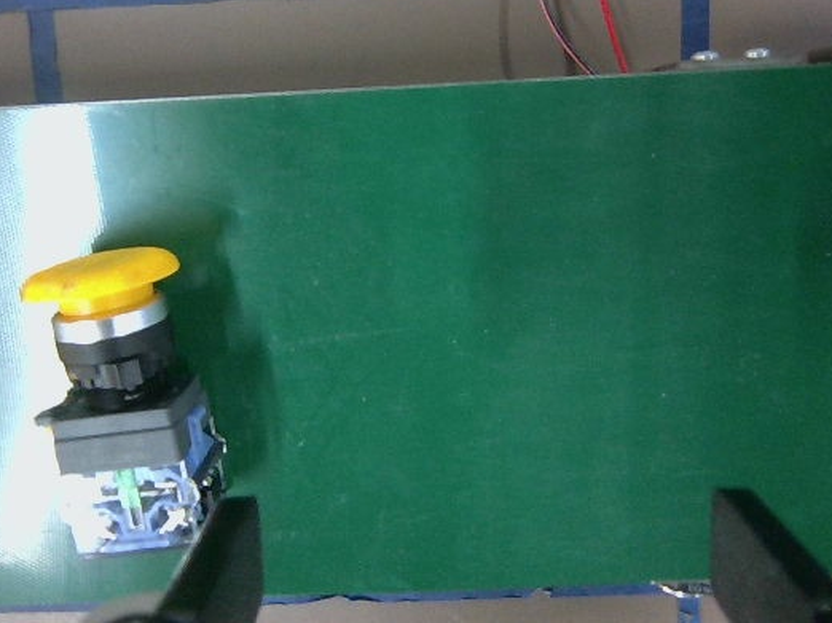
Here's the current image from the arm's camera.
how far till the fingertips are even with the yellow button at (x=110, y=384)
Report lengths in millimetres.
~33 millimetres
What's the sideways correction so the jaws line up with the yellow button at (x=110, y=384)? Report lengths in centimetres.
left by 9 centimetres
